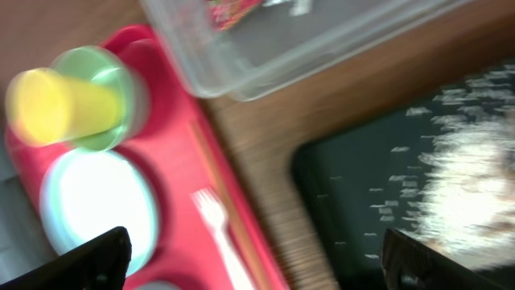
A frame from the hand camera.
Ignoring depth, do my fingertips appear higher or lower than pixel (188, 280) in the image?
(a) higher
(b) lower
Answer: a
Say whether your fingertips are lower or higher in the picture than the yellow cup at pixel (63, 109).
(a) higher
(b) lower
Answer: b
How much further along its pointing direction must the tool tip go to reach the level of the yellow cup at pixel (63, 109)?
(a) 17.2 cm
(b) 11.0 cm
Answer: a
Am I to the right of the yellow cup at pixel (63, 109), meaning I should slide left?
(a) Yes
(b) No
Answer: a
